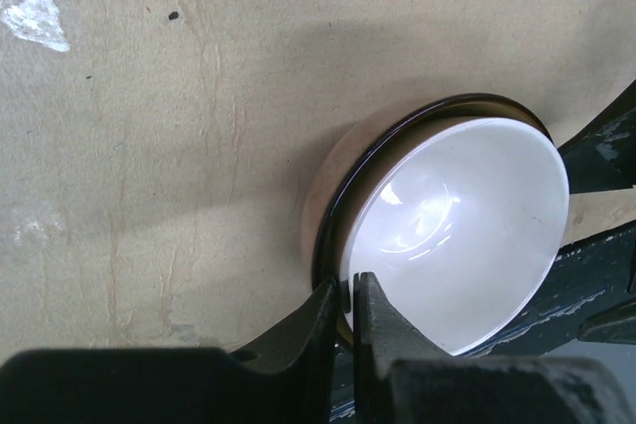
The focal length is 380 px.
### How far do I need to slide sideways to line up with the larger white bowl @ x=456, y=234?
right by 5.3 centimetres

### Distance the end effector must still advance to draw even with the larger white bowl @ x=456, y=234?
about 5.0 centimetres

